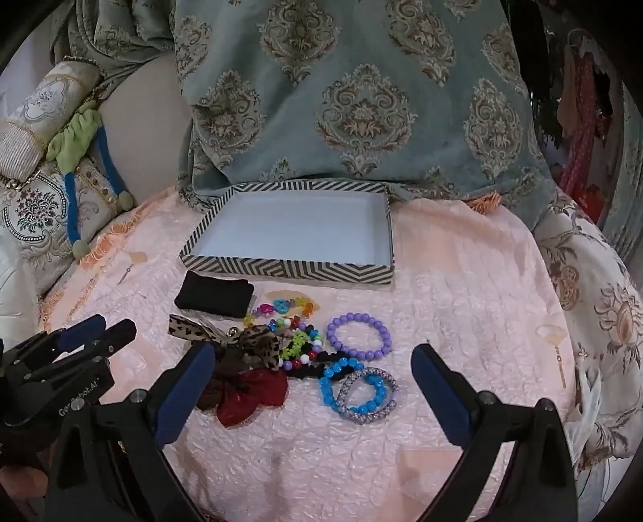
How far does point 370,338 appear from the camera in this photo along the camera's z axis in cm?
26.5

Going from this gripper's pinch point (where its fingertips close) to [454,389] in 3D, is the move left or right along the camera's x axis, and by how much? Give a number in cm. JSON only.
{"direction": "right", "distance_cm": 5.0}

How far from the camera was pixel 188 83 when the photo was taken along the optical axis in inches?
14.95

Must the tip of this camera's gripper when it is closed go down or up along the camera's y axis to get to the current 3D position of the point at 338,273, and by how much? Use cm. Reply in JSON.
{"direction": "up", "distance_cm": 3.7}

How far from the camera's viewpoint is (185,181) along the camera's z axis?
1.807ft

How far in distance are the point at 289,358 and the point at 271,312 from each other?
0.077 m

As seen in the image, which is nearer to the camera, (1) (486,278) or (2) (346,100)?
(1) (486,278)

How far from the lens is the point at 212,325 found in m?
0.292

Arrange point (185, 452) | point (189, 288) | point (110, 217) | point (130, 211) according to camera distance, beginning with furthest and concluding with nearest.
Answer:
1. point (130, 211)
2. point (110, 217)
3. point (189, 288)
4. point (185, 452)

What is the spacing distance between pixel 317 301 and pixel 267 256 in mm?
121

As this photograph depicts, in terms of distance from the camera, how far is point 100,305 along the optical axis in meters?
0.329

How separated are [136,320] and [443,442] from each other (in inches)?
16.18

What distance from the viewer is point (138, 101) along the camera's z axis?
493 mm

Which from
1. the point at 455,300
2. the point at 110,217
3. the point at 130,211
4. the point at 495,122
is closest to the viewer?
the point at 455,300

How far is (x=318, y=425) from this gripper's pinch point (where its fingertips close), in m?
0.122

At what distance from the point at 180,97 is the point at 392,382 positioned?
796 mm

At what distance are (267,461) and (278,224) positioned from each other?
0.373 metres

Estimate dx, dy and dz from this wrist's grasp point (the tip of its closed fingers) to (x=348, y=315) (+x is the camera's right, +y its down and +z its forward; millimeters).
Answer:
(44, 13, 156)

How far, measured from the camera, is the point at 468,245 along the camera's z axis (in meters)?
0.363

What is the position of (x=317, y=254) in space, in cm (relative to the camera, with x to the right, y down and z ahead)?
(1.0, -3.0, 37.5)

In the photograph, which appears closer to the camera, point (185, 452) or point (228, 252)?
point (185, 452)

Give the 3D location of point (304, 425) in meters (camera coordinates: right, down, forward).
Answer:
(-0.006, 0.139, 0.196)

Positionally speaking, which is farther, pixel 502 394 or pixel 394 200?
pixel 394 200

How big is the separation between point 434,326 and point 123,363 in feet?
1.345

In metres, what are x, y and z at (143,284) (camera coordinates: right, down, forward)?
(-0.288, 0.018, 0.352)

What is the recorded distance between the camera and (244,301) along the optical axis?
306mm

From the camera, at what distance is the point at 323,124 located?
17.52 inches
